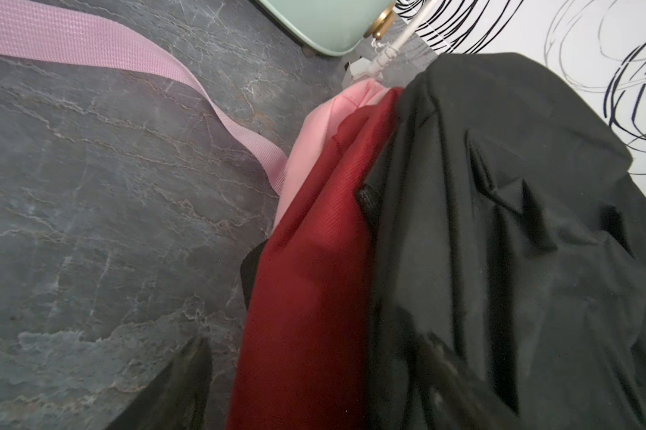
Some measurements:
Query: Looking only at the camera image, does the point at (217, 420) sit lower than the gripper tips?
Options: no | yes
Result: yes
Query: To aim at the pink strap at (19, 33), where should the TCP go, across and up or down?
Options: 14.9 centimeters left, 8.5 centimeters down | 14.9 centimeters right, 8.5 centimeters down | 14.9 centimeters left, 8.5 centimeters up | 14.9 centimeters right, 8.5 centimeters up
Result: 14.9 centimeters left, 8.5 centimeters up
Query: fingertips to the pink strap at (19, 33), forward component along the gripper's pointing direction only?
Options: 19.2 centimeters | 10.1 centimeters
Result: 10.1 centimeters
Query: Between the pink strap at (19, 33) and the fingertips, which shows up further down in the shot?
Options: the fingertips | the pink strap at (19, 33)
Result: the fingertips
